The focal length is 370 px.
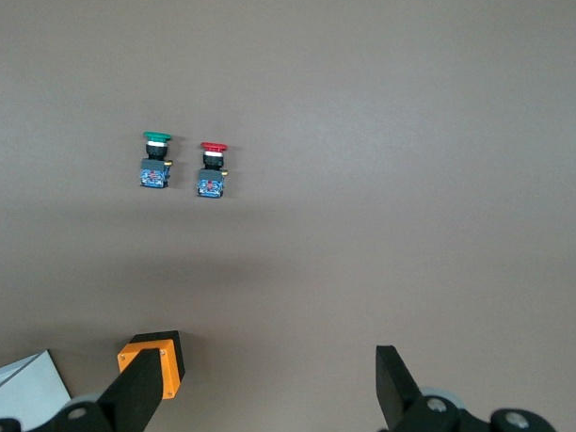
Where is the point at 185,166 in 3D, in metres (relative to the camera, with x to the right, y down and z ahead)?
(-0.153, -0.075, 0.548)

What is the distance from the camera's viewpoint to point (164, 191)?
55.3 cm

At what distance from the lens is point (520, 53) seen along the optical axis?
0.532 meters

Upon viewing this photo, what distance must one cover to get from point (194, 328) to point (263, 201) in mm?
233

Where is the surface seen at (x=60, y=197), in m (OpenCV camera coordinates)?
(-0.344, -0.028, 0.551)

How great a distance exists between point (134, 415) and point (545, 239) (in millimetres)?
647

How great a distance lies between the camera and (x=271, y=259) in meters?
0.570

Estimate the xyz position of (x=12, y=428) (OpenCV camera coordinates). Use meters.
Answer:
(-0.074, 0.057, 0.097)

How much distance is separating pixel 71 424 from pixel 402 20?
58.9 centimetres

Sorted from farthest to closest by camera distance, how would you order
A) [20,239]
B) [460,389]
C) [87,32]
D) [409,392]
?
[460,389] > [20,239] > [87,32] > [409,392]

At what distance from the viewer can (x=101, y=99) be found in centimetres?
53.3

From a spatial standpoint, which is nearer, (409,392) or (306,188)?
(409,392)

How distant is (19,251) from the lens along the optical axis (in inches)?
22.09

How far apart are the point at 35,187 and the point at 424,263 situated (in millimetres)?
609

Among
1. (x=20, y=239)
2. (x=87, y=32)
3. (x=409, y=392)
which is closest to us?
(x=409, y=392)

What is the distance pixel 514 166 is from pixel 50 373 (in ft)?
2.604

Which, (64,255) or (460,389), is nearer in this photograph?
(64,255)

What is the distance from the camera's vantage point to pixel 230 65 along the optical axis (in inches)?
20.82

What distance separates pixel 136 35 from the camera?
0.521 m

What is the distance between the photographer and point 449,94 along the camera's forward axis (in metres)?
0.539

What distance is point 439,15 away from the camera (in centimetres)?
52.4

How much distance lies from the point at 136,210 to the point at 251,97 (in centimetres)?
24.3

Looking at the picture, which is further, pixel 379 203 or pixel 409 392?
pixel 379 203
